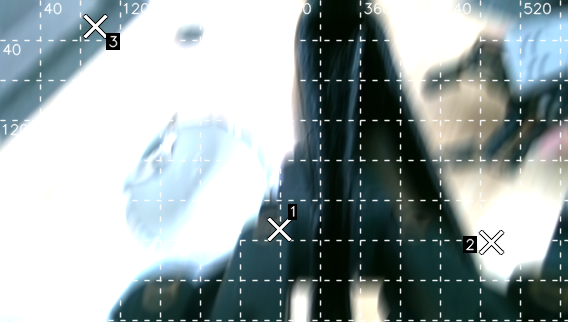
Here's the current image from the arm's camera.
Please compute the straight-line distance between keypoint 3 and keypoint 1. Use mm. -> 1483 mm
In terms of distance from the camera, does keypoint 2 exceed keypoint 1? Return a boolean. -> true
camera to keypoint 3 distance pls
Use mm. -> 1231 mm
